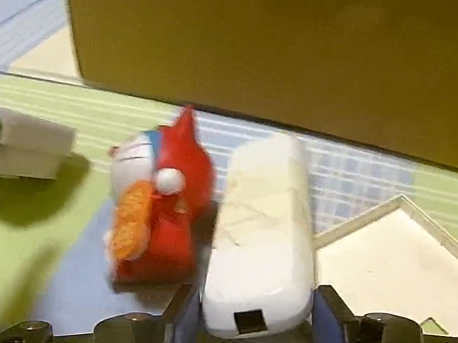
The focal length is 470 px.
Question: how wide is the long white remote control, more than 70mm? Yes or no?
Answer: no

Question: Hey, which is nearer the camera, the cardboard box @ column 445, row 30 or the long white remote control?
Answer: the long white remote control

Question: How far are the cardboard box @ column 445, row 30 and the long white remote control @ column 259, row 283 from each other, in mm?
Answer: 147mm

